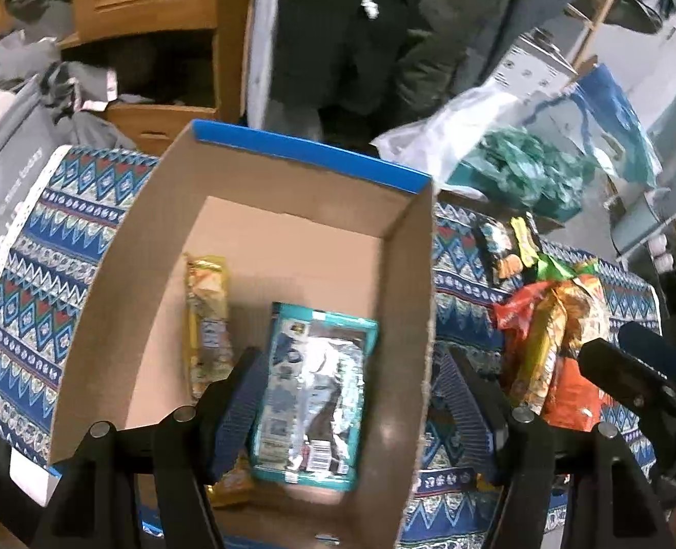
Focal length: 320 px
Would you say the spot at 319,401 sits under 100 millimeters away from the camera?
no
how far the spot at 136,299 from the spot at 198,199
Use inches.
5.2 inches
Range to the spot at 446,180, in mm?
457 millimeters
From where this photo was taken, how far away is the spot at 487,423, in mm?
70 millimeters
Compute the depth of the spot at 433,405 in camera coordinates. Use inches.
10.3 inches
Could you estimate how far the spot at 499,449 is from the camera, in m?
0.063 meters
